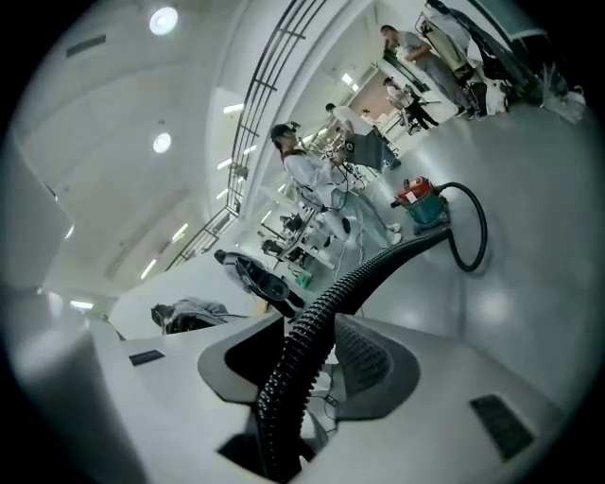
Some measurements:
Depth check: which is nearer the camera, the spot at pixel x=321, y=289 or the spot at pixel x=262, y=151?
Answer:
spot at pixel x=321, y=289
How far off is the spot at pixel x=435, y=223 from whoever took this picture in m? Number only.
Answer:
0.99
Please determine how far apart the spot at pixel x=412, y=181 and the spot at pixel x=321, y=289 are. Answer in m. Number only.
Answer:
1.92
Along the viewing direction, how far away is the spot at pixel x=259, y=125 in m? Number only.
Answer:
2.99
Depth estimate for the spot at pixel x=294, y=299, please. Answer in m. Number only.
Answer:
2.50
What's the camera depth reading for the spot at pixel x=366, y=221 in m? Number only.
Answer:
1.53
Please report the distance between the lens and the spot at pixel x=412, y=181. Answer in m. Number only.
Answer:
1.00
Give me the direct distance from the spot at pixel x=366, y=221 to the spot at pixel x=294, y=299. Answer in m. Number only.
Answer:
1.81
